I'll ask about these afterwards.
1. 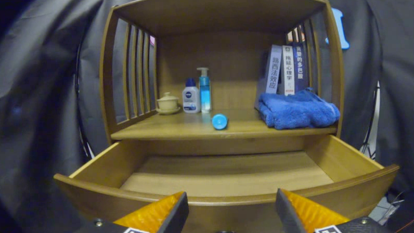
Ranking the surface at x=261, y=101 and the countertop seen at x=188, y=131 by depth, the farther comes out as the surface at x=261, y=101.
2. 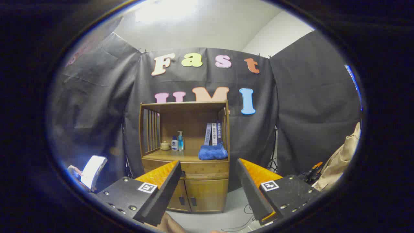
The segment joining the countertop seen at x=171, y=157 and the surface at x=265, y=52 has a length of 2.049 m.
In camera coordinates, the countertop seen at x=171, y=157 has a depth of 0.634 m.
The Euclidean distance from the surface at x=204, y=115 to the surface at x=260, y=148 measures 0.719 m.
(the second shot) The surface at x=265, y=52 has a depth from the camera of 1.209 m.
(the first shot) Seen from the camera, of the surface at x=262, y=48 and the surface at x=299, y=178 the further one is the surface at x=262, y=48.
